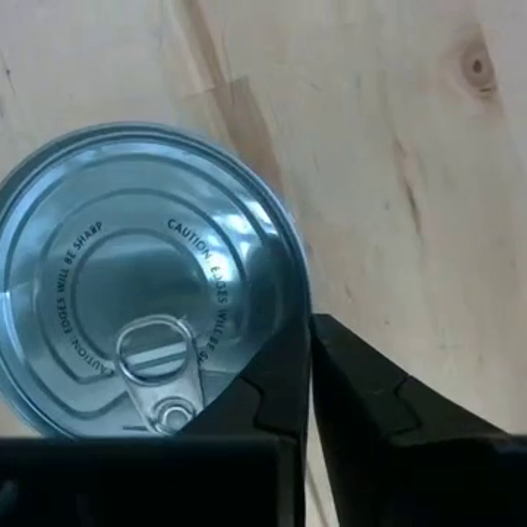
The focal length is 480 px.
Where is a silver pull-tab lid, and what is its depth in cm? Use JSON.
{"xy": [155, 349], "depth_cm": 12.0}
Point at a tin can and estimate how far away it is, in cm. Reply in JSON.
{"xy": [136, 273], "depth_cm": 12.1}
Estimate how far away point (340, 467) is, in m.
0.085
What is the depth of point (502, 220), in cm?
13.4
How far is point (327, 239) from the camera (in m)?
0.139
